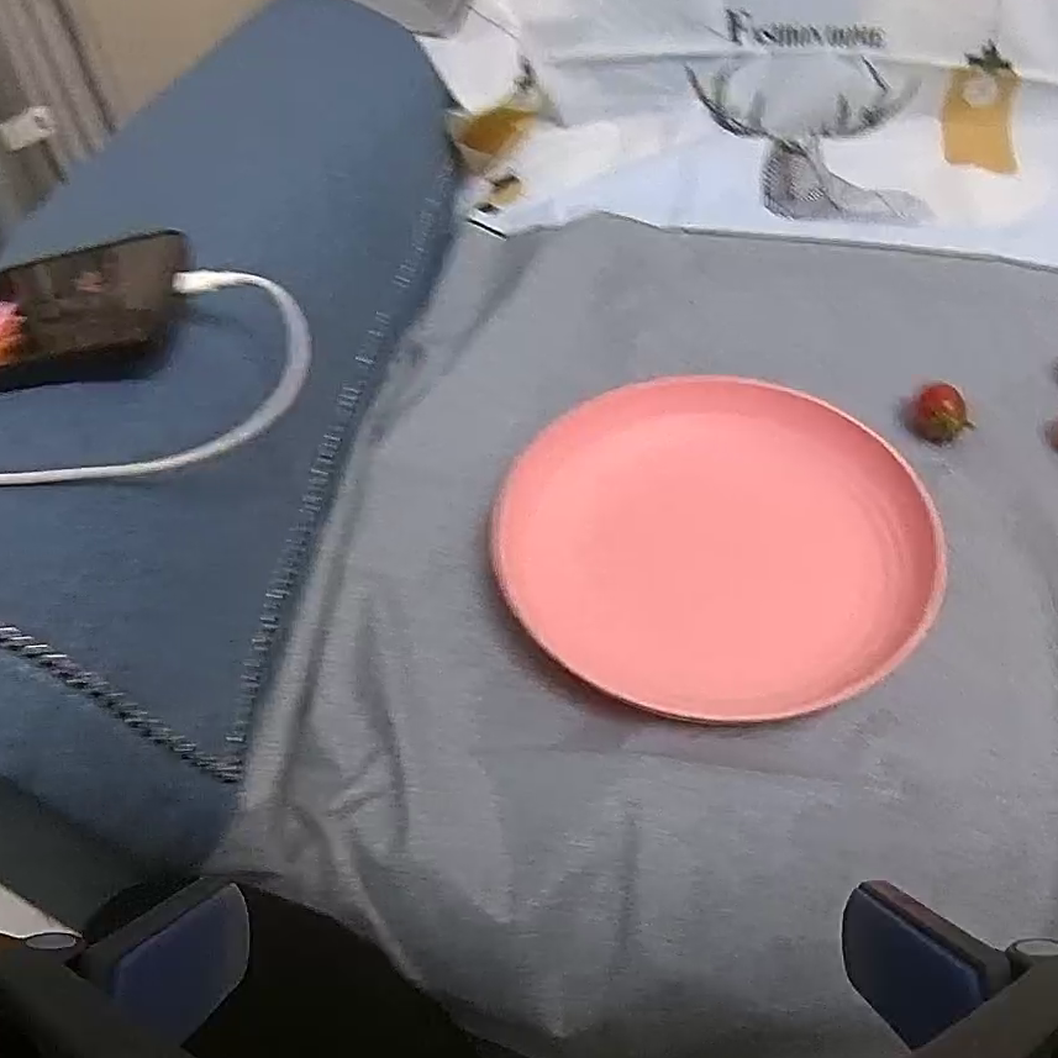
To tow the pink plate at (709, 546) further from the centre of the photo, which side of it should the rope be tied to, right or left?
right
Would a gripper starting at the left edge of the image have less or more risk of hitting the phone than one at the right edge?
more
